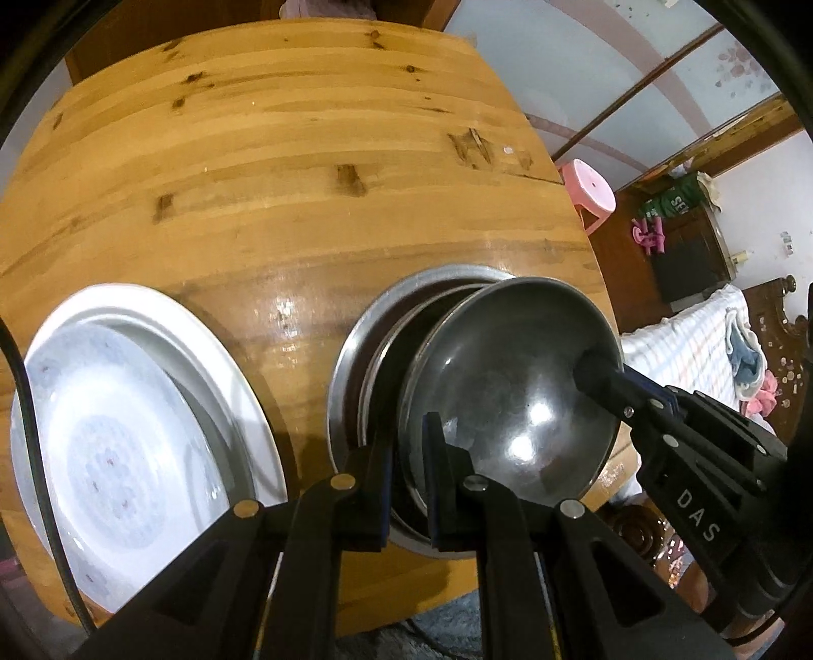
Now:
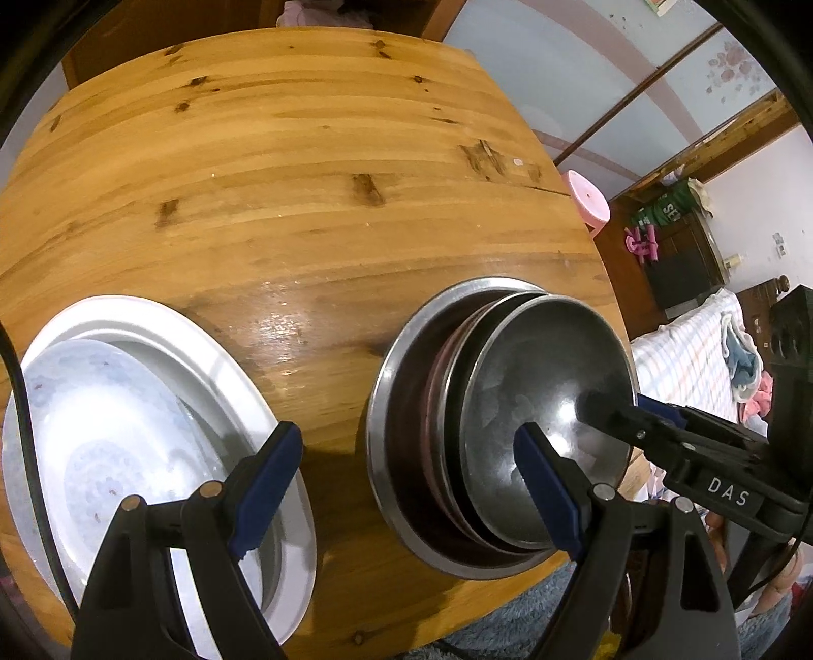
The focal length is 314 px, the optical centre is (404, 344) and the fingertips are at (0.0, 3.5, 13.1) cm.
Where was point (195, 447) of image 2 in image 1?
[183, 420]
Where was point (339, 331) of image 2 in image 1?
[317, 315]
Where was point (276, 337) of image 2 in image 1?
[260, 320]
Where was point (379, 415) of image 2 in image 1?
[339, 392]
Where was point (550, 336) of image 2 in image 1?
[528, 318]
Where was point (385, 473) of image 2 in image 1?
[343, 447]
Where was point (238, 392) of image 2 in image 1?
[221, 371]
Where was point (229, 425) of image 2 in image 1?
[214, 400]
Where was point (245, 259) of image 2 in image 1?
[233, 248]
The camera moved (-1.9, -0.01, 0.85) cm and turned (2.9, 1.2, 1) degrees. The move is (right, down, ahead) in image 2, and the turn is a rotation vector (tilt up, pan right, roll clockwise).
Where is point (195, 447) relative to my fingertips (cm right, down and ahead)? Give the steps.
Match in image 1: (183, 420)
Lens distortion: too large to triangulate
Estimated depth ≈ 11.8 cm
Right of the camera ≈ -9.9 cm
Down from the camera ≈ 4.8 cm
From the fingertips = (right, down, depth) − fingertips = (-9.9, 4.8, 11.8) − (0.0, 3.5, 13.1) = (-9.9, 1.3, -1.3) cm
Between the fingers? no
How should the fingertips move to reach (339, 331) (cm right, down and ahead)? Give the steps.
Match in image 1: (317, 315)
Lens distortion: small
With the camera's turn undone = (317, 315) rotated by (-2.9, -1.2, -1) degrees = (310, 332)
Disparity in x = 310 − 339 = -29 px
Pixels from centre = 310 − 404 = -94 px
Depth = (focal length × move right − pixels from centre × move ahead) ÷ disparity = (314 × (-1.9) − (-94) × 0.85) ÷ (-29) = (-596.6 − (-79.9)) ÷ (-29) = -516.7 ÷ (-29) = 17.8 cm
Right of the camera = (x − centre x) × depth ÷ focal length = (339 − 404) × 17.8 ÷ 314 = -3.7 cm
Down from the camera = (y − centre y) × depth ÷ focal length = (331 − 344) × 17.8 ÷ 314 = -0.7 cm
From the fingertips = (right, down, depth) − fingertips = (-3.7, -0.7, 17.8) − (0.0, 3.5, 13.1) = (-3.7, -4.2, 4.7) cm
Between the fingers? no
